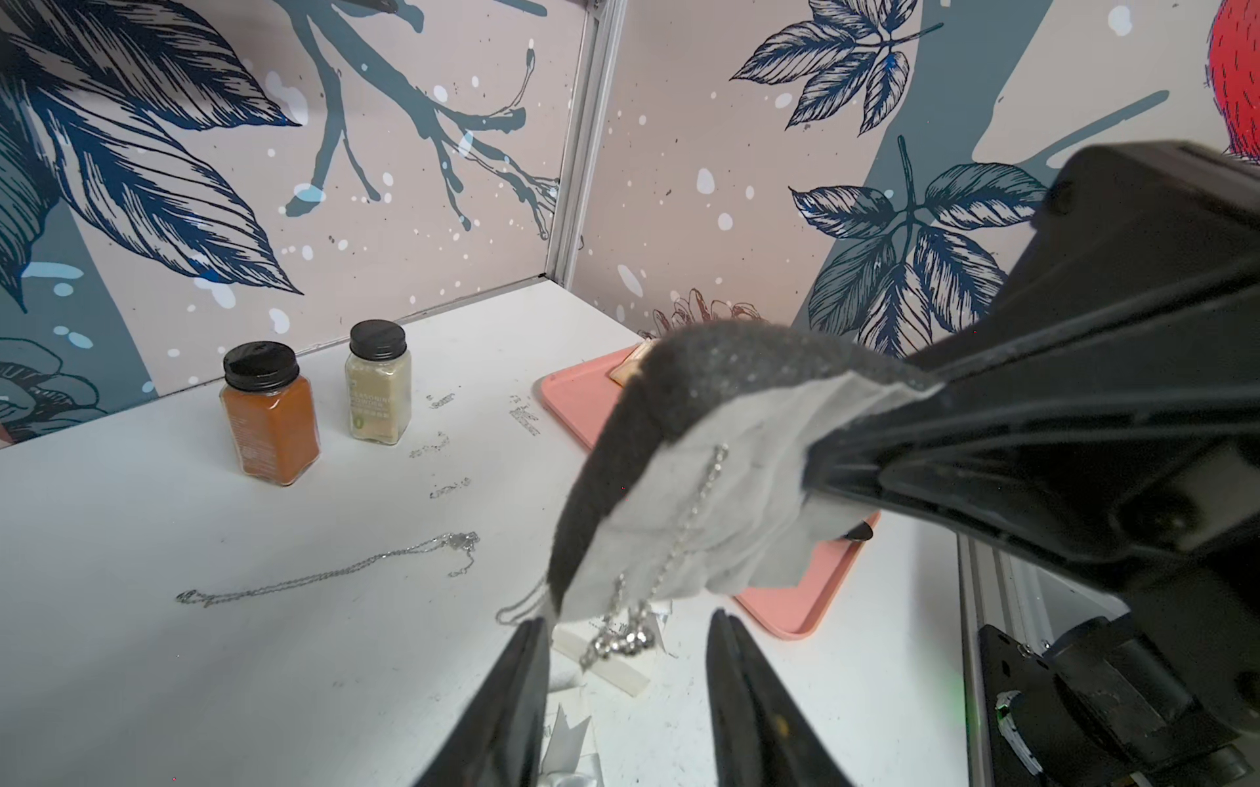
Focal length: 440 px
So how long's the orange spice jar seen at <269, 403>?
11.1 cm.
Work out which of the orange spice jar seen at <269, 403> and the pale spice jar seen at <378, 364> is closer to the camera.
The orange spice jar.
